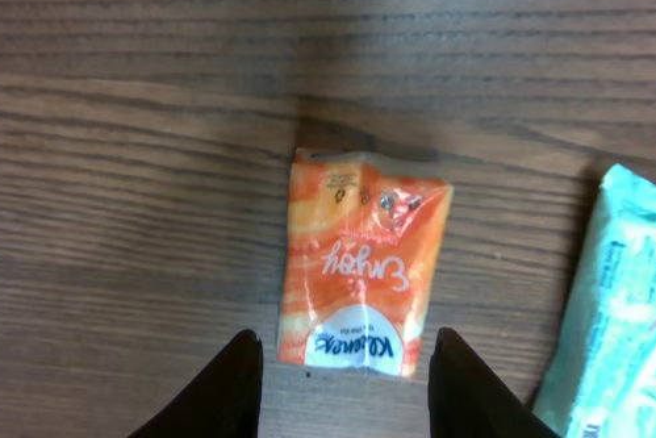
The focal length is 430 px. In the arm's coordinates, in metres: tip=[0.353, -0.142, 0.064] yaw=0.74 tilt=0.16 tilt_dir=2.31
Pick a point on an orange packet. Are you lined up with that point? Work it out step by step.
Orange packet: at (370, 208)
Where the gripper would land: (337, 268)
Gap right in the image ≈ 0.010 m
Gap up in the image ≈ 0.020 m
Image right, in the arm's axes = (cos(yaw), sin(yaw)) = (cos(0.74), sin(0.74)) = (0.738, 0.674)
Image up, in the arm's axes = (-sin(yaw), cos(yaw)) = (-0.674, 0.738)
Move = gap right · image right + gap up · image up = 0.010 · (0.738, 0.674) + 0.020 · (-0.674, 0.738) = (-0.006, 0.022) m
Goal = tip + move = (0.353, -0.142) + (-0.006, 0.022) = (0.347, -0.120) m
Length of the move = √((-0.006)² + 0.022²) = 0.023 m
Lined up (within 0.02 m)? 0.023 ≥ 0.02, so no
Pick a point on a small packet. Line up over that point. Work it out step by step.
Small packet: at (652, 374)
Where the gripper would land: (337, 268)
Gap right in the image ≈ 0.115 m
Gap up in the image ≈ -0.043 m
Image right, in the arm's axes = (cos(yaw), sin(yaw)) = (cos(0.74), sin(0.74)) = (0.738, 0.674)
Image up, in the arm's axes = (-sin(yaw), cos(yaw)) = (-0.674, 0.738)
Move = gap right · image right + gap up · image up = 0.115 · (0.738, 0.674) + (-0.043) · (-0.674, 0.738) = (0.114, 0.046) m
Goal = tip + move = (0.353, -0.142) + (0.114, 0.046) = (0.467, -0.096) m
Length of the move = √(0.114² + 0.046²) = 0.123 m
Lined up already (within 0.02 m)? 0.123 ≥ 0.02, so no
